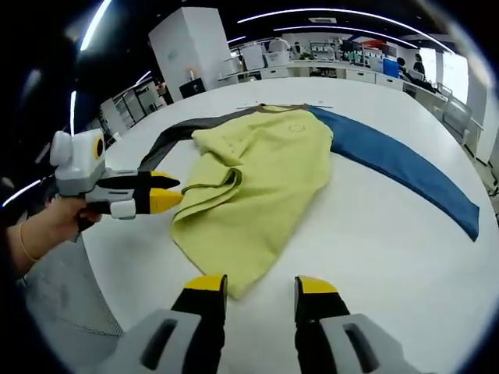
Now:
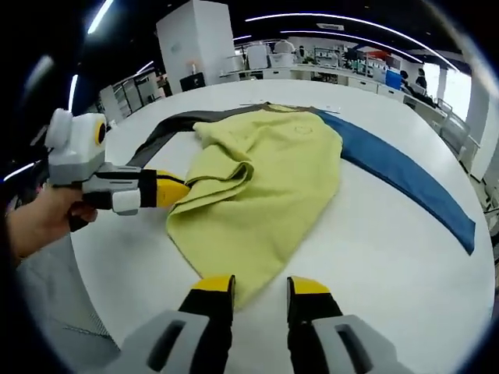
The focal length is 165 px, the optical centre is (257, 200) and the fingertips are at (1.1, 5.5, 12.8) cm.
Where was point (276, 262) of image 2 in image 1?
[269, 255]
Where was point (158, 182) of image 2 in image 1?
[151, 192]
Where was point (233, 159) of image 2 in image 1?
[225, 165]
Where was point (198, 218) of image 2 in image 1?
[197, 222]
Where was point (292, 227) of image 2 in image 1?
[284, 222]
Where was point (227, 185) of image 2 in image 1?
[220, 190]
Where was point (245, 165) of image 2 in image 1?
[235, 171]
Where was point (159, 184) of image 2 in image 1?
[152, 194]
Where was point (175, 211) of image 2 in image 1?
[177, 217]
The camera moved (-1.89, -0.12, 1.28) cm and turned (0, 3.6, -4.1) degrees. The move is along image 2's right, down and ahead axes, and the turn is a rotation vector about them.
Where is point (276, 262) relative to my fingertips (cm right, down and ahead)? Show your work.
Match in image 1: (269, 255)
Lens distortion: too large to triangulate
Depth by eye: about 12.9 cm
Right of the camera: about 1.6 cm
Down from the camera: about 5.1 cm
Offset = (right, down, depth) - fingertips = (1.6, 5.1, 12.9) - (1.1, 5.5, 12.8) = (0.5, -0.4, 0.1) cm
Would the fingertips close on that exact spot? yes
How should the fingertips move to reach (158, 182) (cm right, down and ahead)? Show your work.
Match in image 1: (151, 192)
Lens distortion: too large to triangulate
Depth by eye: about 14.9 cm
Right of the camera: about -10.3 cm
Down from the camera: about -1.9 cm
Offset = (right, down, depth) - fingertips = (-10.3, -1.9, 14.9) - (1.1, 5.5, 12.8) = (-11.4, -7.4, 2.1) cm
Would the fingertips close on that exact spot? no
